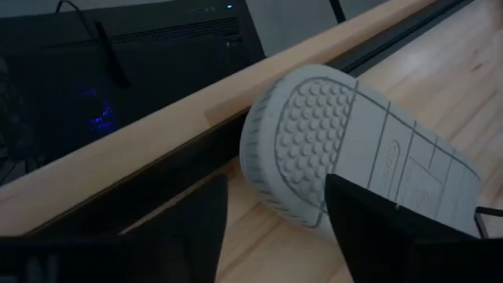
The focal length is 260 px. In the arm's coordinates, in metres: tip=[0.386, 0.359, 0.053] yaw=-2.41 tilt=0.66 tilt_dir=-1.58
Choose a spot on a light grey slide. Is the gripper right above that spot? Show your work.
Light grey slide: pixel (325, 126)
Spot straight below the gripper: (276, 188)
Error right in the image ≈ 0.020 m
Error up in the image ≈ 0.027 m
Image right, in the arm's axes = (cos(yaw), sin(yaw)) = (cos(-2.41), sin(-2.41)) = (-0.744, -0.668)
Image up, in the arm's axes = (-sin(yaw), cos(yaw)) = (0.668, -0.744)
Move = error right * image right + error up * image up = 0.020 * (-0.744, -0.668) + 0.027 * (0.668, -0.744) = (0.003, -0.033) m
New position = tip + move = (0.386, 0.359) + (0.003, -0.033) = (0.389, 0.326) m
Length of the move = sqrt(0.003^2 + (-0.033)^2) = 0.033 m
Lined up (within 0.02 m)? 0.033 >= 0.02, so no
